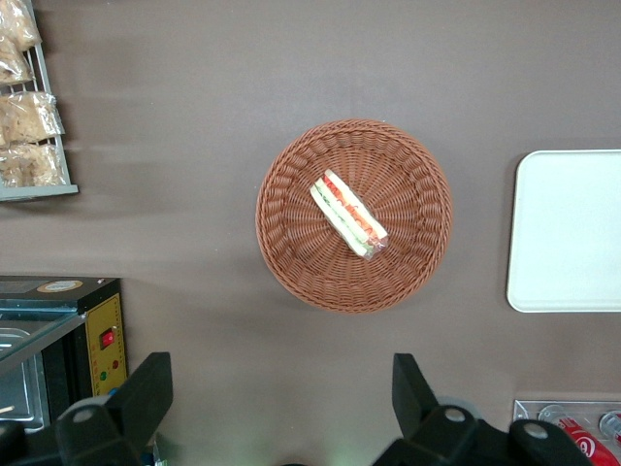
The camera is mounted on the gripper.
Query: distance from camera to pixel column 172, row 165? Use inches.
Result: 24.1 inches
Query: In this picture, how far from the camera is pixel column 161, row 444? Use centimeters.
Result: 70.6 centimeters
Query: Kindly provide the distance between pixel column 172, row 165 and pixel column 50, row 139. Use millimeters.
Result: 189 millimeters
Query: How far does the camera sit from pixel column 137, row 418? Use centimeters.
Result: 11.9 centimeters
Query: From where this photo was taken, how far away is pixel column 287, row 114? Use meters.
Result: 0.591 meters
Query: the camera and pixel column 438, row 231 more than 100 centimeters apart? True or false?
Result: false
